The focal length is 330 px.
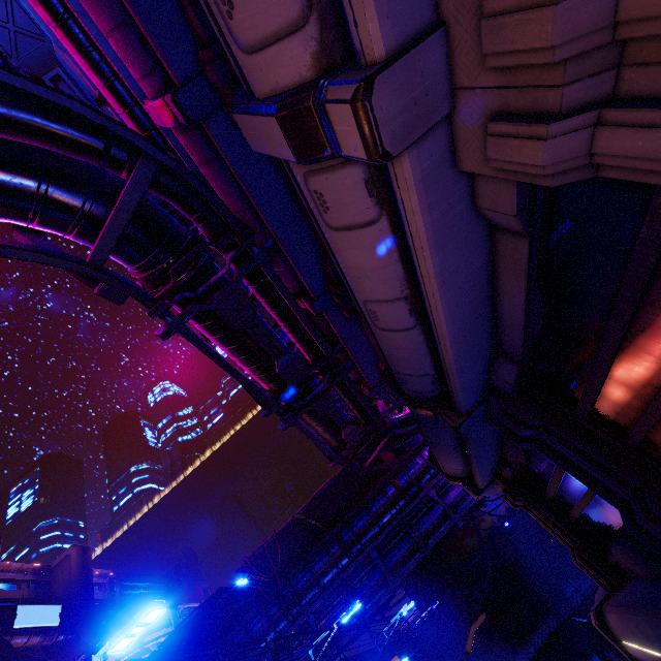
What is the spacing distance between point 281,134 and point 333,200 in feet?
2.34

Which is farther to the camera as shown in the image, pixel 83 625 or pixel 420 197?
pixel 83 625

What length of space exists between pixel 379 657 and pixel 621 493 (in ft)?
62.3

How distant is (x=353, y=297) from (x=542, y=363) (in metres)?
2.65

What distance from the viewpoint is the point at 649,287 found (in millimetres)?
2576

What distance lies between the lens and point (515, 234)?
3.05 metres

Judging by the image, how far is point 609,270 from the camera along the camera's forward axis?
2730mm

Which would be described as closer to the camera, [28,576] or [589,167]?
[589,167]

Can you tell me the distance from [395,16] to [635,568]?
868cm

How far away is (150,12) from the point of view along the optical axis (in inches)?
178

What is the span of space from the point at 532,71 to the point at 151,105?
6.19 meters

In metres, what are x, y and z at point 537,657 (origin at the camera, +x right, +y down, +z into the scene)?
(14.97, 23.63, 23.89)

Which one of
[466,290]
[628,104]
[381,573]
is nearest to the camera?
[628,104]

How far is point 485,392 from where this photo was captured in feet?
17.4

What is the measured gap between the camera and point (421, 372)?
513cm

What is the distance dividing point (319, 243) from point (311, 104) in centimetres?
573

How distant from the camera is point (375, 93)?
1.88 meters

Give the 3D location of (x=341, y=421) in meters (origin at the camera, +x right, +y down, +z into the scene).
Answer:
(0.39, 3.32, 12.00)

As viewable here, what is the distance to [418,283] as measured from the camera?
3.68 meters

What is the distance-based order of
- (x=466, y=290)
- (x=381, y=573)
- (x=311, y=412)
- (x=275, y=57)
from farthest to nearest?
(x=381, y=573) → (x=311, y=412) → (x=466, y=290) → (x=275, y=57)

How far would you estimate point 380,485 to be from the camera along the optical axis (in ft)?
71.7

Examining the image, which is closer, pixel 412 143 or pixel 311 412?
pixel 412 143

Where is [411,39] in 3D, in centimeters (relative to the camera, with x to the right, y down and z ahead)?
(46, -167, 189)
